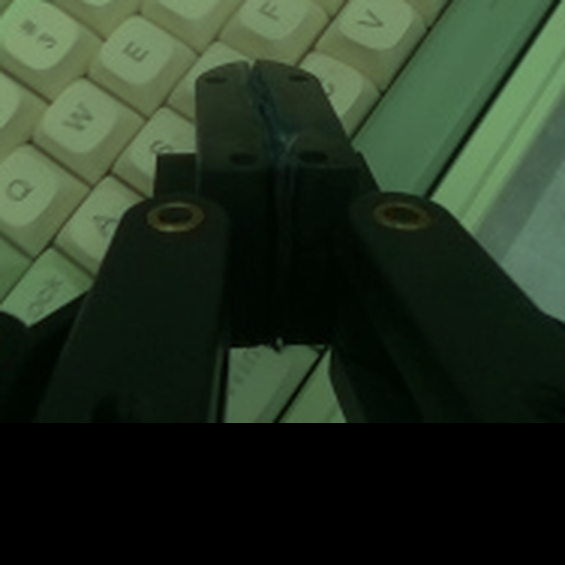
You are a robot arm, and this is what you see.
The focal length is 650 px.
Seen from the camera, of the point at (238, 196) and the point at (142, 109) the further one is the point at (142, 109).
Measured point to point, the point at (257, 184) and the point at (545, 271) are 0.090 meters apart.
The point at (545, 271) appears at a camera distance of 0.149 meters.
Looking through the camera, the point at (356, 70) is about 0.136 meters away.
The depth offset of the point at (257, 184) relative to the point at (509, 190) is -0.071 meters.
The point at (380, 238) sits 0.076 meters from the camera.
